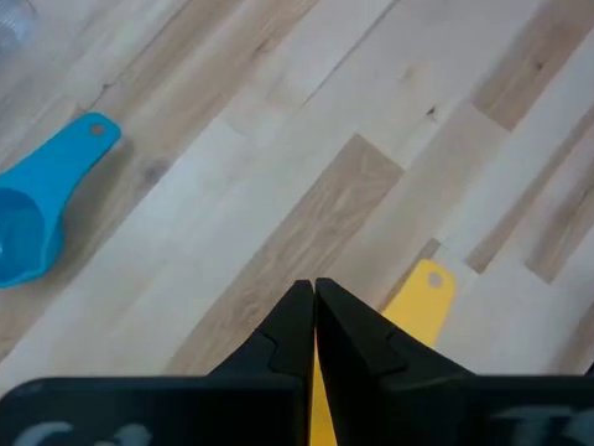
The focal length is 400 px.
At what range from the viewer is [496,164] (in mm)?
303

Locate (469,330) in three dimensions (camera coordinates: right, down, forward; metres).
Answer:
(0.121, 0.075, 0.286)

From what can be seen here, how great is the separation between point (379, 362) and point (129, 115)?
0.926 feet

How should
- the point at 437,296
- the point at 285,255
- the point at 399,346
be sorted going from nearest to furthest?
1. the point at 399,346
2. the point at 437,296
3. the point at 285,255

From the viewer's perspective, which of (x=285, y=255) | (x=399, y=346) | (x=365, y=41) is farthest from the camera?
(x=365, y=41)

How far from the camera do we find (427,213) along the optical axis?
295 millimetres

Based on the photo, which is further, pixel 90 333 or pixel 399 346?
pixel 90 333

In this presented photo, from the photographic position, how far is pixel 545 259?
0.296m

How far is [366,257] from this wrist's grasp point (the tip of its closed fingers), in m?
0.184

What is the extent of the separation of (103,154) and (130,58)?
8.2 cm

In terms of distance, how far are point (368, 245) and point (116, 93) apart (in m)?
0.215

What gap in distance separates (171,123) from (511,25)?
271mm

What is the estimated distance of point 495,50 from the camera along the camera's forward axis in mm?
314

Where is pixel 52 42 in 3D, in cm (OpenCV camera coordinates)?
(-18.5, -13.6, 29.2)

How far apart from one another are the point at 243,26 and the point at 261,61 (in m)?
0.031

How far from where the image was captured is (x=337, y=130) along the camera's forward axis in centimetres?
29.8

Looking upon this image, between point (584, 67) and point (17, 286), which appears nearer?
point (17, 286)

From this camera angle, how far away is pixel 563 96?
0.313 meters

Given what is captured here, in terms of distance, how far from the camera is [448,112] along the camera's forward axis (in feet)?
1.002

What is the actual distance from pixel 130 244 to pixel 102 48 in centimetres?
15.0

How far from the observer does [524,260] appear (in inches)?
11.60

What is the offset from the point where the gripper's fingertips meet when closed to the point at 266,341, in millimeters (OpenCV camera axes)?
(-9, 0, -41)

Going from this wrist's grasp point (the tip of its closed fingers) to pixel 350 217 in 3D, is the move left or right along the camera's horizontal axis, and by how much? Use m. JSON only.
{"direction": "right", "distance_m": 0.034}

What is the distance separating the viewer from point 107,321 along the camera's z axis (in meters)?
0.270

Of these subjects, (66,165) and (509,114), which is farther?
(509,114)

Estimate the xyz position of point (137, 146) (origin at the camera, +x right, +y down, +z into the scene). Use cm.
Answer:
(-11.6, -5.5, 28.6)

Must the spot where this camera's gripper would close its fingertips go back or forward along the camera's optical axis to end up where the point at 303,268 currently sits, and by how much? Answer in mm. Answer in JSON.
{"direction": "forward", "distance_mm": 174}
